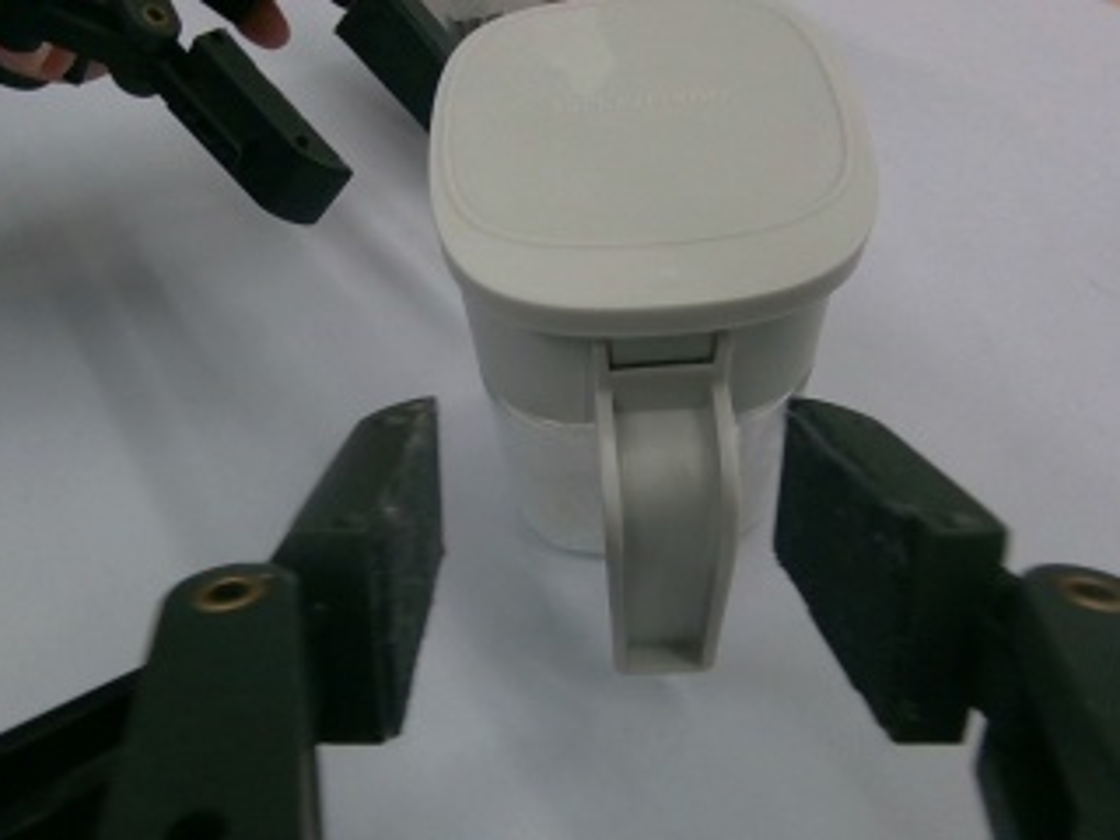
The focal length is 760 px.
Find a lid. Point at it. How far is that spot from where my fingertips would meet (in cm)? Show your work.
Where the fingertips would meet: pixel (611, 477), depth ≈ 11.2 cm
Lid: pixel (652, 180), depth ≈ 12.9 cm
Forward = object depth - fingertip depth = 12.9 - 11.2 = 1.7 cm
Right of the fingertips ≈ 0.8 cm
Down from the fingertips ≈ -4.9 cm
Distance = sqrt(forward^2 + right^2 + down^2) = sqrt(1.7^2 + 0.8^2 + (-4.9)^2) = 5.2 cm
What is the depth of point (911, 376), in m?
0.232
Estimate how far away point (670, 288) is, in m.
0.116
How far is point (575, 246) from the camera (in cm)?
12.2
